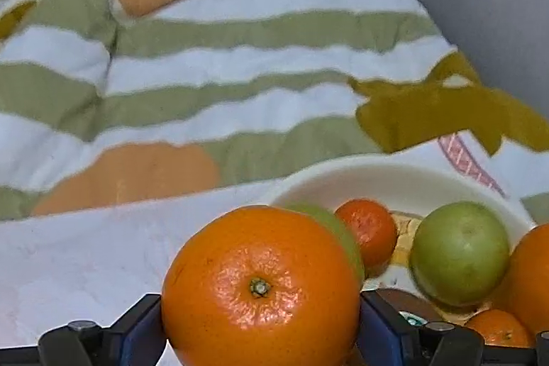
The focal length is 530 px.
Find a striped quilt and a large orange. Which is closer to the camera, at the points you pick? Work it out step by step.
Striped quilt: at (121, 45), depth ≈ 65.6 cm
Large orange: at (261, 304), depth ≈ 12.9 cm
Comparison: 12.9 < 65.6
Closer to the camera: large orange
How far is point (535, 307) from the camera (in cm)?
22.1
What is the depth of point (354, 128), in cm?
52.1
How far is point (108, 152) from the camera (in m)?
0.515
